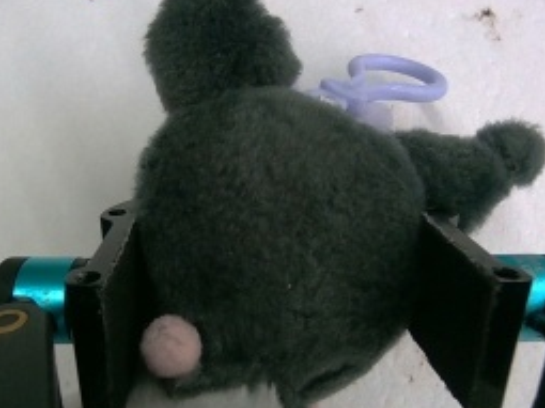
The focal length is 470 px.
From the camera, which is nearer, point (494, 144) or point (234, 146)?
point (234, 146)

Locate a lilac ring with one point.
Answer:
(385,77)

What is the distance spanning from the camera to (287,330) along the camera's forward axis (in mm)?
70

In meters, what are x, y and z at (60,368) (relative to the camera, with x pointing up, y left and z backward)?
(-0.039, 0.050, -0.105)

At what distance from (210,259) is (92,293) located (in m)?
0.017

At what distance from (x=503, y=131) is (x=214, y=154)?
61 millimetres

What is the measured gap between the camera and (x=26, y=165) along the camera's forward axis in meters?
0.138

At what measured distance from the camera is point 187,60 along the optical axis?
3.29 inches

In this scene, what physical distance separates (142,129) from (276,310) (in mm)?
95

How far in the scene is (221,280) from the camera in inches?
2.67

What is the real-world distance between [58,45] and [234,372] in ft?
0.429

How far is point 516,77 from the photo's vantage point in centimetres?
16.0

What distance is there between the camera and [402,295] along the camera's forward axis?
0.273 feet

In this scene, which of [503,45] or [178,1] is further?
[503,45]

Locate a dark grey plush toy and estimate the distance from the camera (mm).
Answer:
[274,236], 67 mm

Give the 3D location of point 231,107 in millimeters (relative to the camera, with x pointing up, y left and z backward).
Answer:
(15, 6, -72)

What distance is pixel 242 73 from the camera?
83 mm

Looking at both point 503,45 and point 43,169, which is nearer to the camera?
point 43,169

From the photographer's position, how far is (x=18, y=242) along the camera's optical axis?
0.132 m
